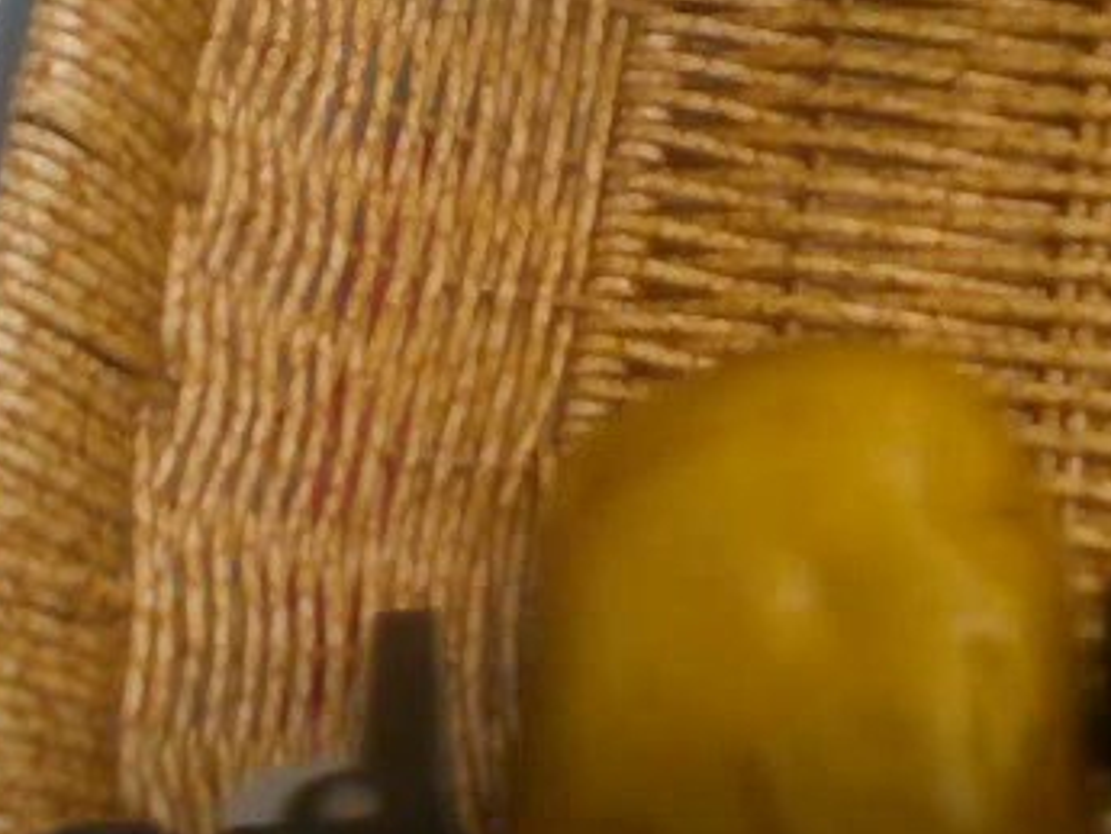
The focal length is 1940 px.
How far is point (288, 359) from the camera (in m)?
0.239
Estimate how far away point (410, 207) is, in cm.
24.6
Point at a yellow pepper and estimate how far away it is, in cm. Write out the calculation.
Pixel: (803, 664)
Edge pixels: (521, 690), (1082, 644)
Apparent size = √((1082 − 521)² + (690 − 644)²) = 563 px
True size ≈ 5.7 cm
Depth = focal length × true size / apparent size = 1940 × 5.7 / 563 = 19.6 cm
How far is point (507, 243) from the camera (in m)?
0.249
